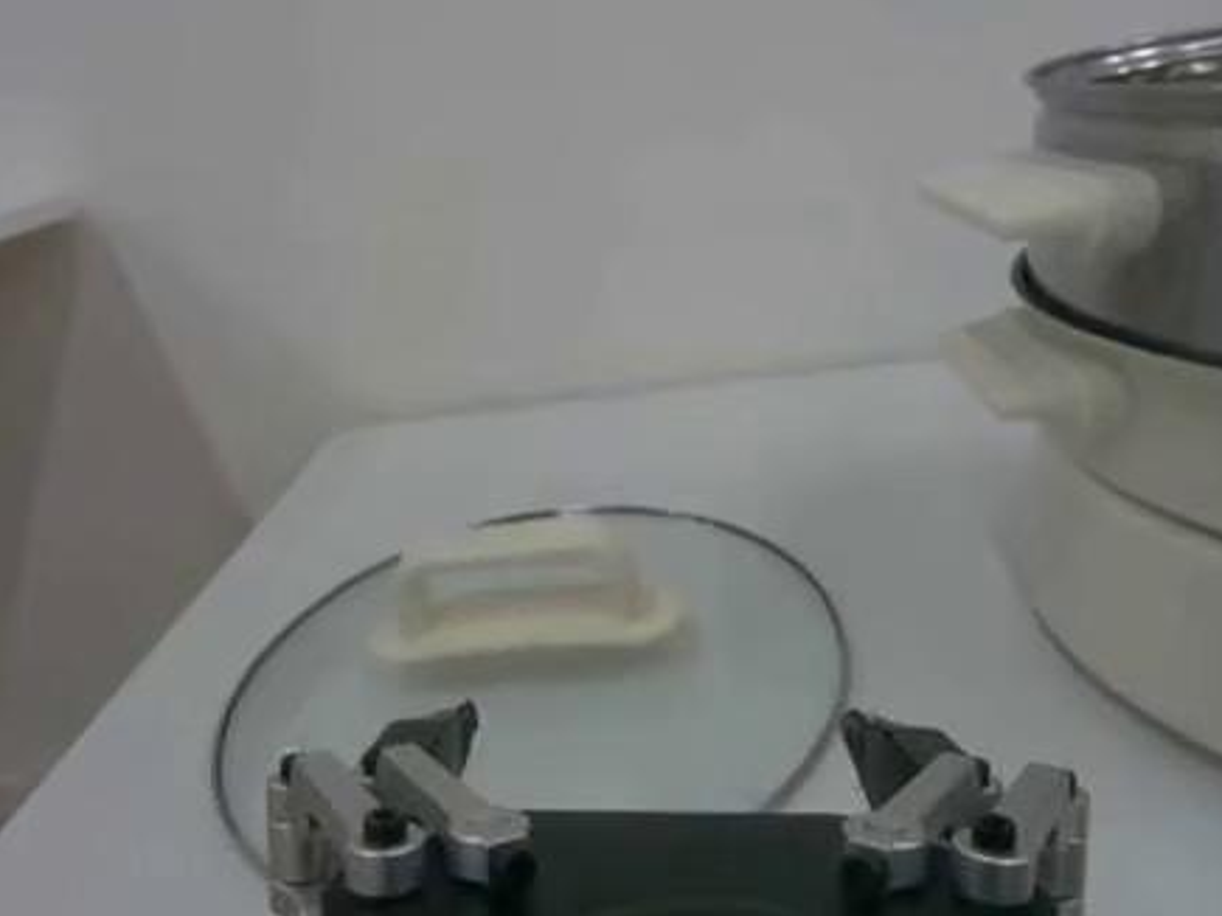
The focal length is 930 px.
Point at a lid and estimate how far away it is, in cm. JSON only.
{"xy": [633, 633], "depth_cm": 39.5}
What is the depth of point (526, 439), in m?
0.660
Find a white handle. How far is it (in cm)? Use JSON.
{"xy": [526, 585], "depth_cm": 41.6}
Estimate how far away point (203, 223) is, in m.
0.681
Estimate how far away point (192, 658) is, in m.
0.480
